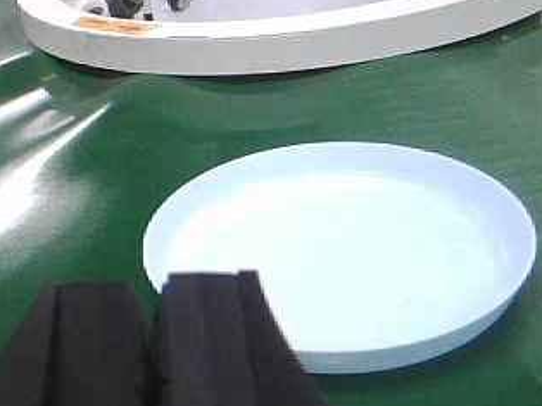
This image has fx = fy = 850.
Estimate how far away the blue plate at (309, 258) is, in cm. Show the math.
Real span ≈ 17.9 cm
Edges: (144, 258), (535, 258)
Span in the image = 535 - 144 = 391 px
Depth = focal length · real span / span in the image = 850 · 17.9 / 391 = 38.9 cm
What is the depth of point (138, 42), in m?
0.686
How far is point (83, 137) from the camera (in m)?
0.610
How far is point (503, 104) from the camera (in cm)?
55.2
